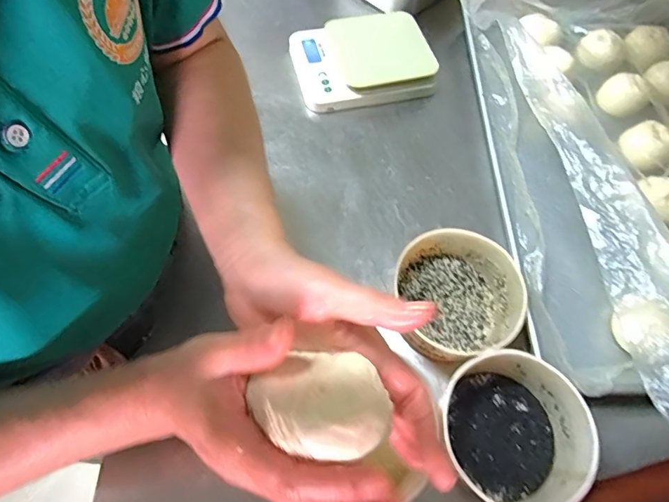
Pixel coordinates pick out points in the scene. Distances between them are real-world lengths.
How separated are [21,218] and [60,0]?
10.2 centimetres

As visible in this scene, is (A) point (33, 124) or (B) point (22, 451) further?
(B) point (22, 451)

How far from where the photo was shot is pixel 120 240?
314 mm

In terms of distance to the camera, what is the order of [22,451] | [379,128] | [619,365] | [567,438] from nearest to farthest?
[22,451]
[567,438]
[619,365]
[379,128]

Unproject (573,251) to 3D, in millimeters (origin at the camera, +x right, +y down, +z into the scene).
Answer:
(297, 0, 562)

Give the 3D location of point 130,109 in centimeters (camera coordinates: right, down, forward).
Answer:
(-11.4, -8.0, 25.1)

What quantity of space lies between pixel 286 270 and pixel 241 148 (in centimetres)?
10.9

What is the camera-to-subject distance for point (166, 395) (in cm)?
26.4

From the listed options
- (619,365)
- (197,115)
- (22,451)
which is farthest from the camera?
(619,365)

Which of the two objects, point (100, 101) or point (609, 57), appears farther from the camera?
point (609, 57)

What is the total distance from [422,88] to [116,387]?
548 millimetres

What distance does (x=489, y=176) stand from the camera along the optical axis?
602mm

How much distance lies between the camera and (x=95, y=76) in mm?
219

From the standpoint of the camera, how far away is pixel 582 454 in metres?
0.414

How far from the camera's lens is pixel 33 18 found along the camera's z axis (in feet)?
0.622

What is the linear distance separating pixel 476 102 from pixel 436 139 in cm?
8.9

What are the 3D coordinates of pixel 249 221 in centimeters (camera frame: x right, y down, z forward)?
(-5.3, -1.9, 28.6)

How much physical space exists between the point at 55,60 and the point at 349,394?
0.207 m

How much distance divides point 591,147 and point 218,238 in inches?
15.60

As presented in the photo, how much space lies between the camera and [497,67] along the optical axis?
67.5 cm

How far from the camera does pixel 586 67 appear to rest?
2.204 ft

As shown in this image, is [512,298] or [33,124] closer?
[33,124]

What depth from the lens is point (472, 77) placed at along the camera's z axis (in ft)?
2.241
